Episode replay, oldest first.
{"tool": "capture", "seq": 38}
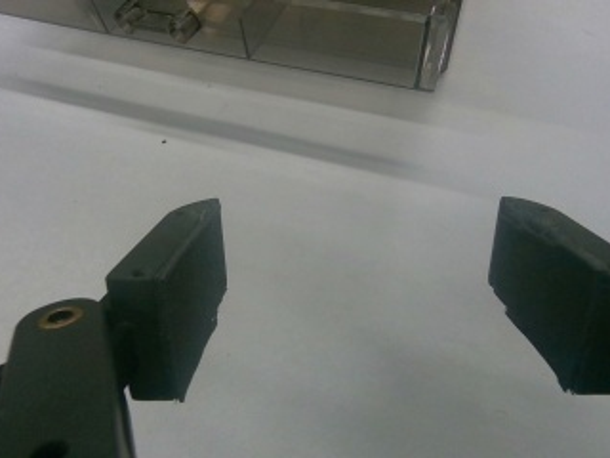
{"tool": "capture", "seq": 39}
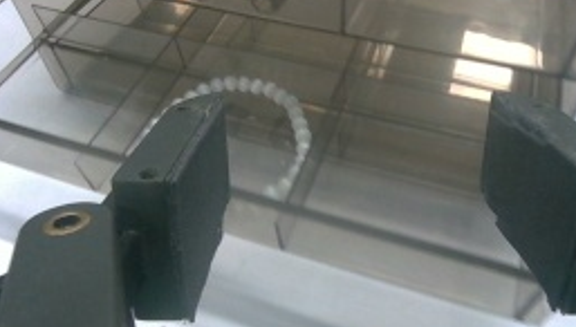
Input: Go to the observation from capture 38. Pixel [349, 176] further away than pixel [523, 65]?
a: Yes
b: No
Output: b
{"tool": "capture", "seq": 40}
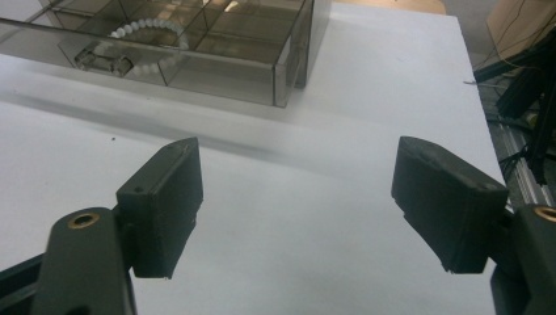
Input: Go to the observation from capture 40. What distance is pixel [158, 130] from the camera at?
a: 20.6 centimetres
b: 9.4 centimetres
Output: a
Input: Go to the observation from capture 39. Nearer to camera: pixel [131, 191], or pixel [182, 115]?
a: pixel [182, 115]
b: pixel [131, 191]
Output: b
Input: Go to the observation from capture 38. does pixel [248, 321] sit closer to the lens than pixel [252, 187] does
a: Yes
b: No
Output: a
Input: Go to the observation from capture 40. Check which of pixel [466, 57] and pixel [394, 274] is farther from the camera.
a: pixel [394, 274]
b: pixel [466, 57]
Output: b
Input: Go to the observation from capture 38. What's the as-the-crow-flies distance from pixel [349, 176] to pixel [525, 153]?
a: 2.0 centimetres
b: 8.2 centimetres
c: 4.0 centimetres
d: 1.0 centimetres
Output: b
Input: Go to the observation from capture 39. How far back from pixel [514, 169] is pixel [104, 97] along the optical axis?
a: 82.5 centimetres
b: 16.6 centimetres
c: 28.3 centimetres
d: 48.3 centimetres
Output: b
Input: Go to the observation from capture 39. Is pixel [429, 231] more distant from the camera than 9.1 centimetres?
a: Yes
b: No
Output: a
